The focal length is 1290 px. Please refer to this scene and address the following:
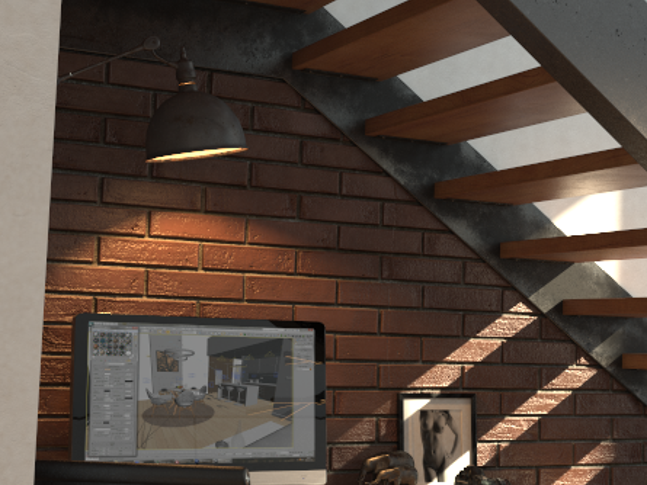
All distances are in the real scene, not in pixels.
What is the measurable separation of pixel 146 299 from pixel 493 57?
1402 millimetres

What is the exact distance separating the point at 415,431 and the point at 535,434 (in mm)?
467

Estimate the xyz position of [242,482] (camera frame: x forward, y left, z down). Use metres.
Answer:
(2.37, 0.15, 0.44)

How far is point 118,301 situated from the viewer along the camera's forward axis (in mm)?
3637

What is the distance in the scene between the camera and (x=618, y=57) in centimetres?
291

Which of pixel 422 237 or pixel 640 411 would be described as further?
pixel 640 411

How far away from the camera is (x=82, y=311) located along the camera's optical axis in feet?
11.8

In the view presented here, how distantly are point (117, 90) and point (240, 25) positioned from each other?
423 millimetres

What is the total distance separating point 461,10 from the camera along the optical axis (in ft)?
10.2

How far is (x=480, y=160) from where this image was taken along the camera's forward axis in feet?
13.6

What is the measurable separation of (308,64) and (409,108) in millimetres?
333

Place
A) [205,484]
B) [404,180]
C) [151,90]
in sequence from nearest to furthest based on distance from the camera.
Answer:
[205,484] → [151,90] → [404,180]

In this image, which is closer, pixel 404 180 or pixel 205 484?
pixel 205 484

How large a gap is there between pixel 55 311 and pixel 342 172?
3.13ft

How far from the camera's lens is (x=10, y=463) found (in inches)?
84.7

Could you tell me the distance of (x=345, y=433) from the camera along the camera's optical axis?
3.90 m

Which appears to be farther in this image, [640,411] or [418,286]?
[640,411]

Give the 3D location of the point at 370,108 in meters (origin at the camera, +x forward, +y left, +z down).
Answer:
(3.98, -0.14, -0.42)

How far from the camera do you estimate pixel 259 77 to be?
386cm

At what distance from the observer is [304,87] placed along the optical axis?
12.8ft

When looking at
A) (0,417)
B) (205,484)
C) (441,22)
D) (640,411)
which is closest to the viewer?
(0,417)

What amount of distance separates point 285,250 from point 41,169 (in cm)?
170

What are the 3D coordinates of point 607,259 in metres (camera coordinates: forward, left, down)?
(4.04, -0.90, 0.05)
